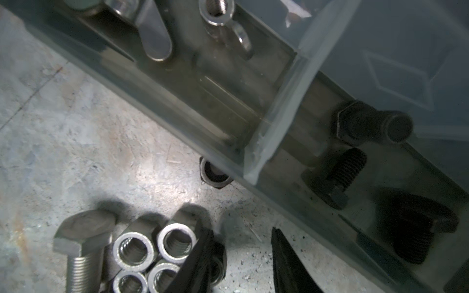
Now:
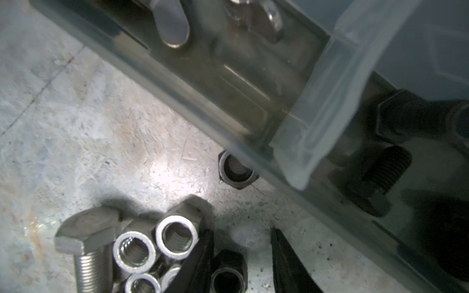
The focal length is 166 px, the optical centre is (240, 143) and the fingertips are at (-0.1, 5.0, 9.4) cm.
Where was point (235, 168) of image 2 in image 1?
[216, 170]
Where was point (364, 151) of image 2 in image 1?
[330, 153]
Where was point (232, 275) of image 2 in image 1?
[214, 264]
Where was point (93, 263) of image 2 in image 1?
[87, 263]
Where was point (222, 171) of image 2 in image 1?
[203, 172]
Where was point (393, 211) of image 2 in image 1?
[354, 205]
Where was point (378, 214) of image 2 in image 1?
[339, 208]
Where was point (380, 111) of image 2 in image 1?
[340, 118]
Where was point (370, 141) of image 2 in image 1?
[335, 143]
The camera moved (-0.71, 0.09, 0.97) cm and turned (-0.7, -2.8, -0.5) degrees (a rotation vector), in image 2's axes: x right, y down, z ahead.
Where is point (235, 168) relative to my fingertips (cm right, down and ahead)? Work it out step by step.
In image 1: (216, 170)
Lens distortion: small
With the camera's turn undone = (216, 170) rotated by (0.7, 2.8, 0.5) degrees = (224, 168)
Shift in x = 224 - 235 = -11 px
Pixels from centre = 224 - 240 = -16 px
Depth = (focal length * move right - pixels from centre * move ahead) / shift = (166 * (-0.71) - (-16) * 0.97) / (-11) = (-117.86 - (-15.52)) / (-11) = -102.34 / (-11) = 9.3 cm
Right of the camera = (x - centre x) * depth / focal length = (235 - 240) * 9.3 / 166 = -0.3 cm
Down from the camera = (y - centre y) * depth / focal length = (168 - 143) * 9.3 / 166 = 1.4 cm
From the fingertips = (right, down, depth) - fingertips = (-0.3, 1.4, 9.3) - (-0.1, 5.0, 9.4) = (-0.2, -3.6, -0.1) cm
Between the fingers? no
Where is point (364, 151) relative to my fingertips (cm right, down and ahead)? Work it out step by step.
In image 1: (330, 153)
Lens distortion: small
With the camera's turn undone = (330, 153) rotated by (0.7, 2.8, 0.5) degrees = (341, 152)
Shift in x = 341 - 364 = -23 px
Pixels from centre = 341 - 240 = 101 px
Depth = (focal length * move right - pixels from centre * move ahead) / shift = (166 * (-0.71) - 101 * 0.97) / (-23) = (-117.86 - 97.97) / (-23) = -215.83 / (-23) = 9.4 cm
Right of the camera = (x - centre x) * depth / focal length = (364 - 240) * 9.4 / 166 = 7.0 cm
Down from the camera = (y - centre y) * depth / focal length = (151 - 143) * 9.4 / 166 = 0.5 cm
From the fingertips = (right, down, depth) - fingertips = (7.0, 0.5, 9.4) - (-0.1, 5.0, 9.4) = (7.1, -4.5, 0.0) cm
Between the fingers? no
